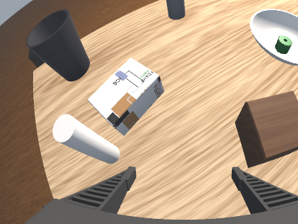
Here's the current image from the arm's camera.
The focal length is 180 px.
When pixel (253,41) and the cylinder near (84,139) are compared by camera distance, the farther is pixel (253,41).
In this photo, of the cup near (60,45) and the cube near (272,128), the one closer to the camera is the cube.
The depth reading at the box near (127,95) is 183 millimeters.
